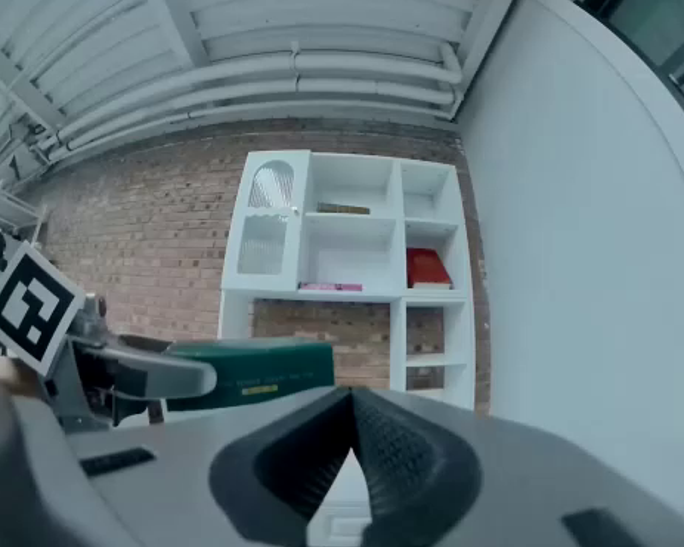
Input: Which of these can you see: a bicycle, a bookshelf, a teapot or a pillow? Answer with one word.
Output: Bookshelf
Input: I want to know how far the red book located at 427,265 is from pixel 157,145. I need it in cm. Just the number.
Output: 217.9
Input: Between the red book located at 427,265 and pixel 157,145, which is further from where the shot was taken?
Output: pixel 157,145
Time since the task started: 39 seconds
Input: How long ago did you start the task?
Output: 39 seconds ago
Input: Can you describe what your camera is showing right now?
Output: A white shelving unit holding a few books stands against a brick wall, with a green book held at the left and gripper fingers in the foreground.
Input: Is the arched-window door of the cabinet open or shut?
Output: The cabinet door with the arched window is shut.
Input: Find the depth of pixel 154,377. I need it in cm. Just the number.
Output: 12.1
